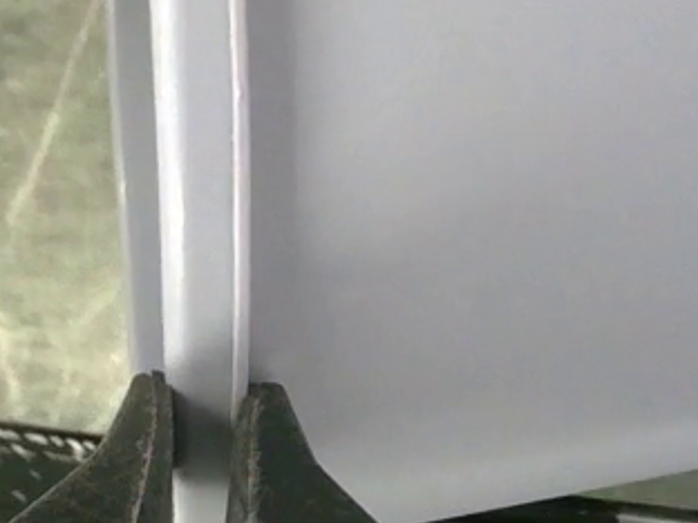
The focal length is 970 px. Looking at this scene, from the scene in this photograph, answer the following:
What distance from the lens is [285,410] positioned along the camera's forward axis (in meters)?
0.13

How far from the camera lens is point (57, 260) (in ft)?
1.51

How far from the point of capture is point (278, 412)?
0.12 m

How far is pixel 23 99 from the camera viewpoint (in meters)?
0.45

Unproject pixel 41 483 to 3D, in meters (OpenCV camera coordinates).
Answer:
(-0.158, 0.114, 0.483)

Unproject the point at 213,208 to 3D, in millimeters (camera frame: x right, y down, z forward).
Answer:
(-18, -7, 129)

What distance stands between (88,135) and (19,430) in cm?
15.5

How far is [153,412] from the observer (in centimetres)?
12.3

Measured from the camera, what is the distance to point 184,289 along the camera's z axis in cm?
13.1

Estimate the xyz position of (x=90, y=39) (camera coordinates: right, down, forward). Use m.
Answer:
(-0.120, -0.103, 0.441)

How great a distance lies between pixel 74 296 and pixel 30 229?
39 millimetres

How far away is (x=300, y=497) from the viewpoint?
95 mm

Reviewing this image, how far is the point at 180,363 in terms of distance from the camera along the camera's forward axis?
13.5 centimetres

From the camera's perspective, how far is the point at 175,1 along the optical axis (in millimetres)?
121
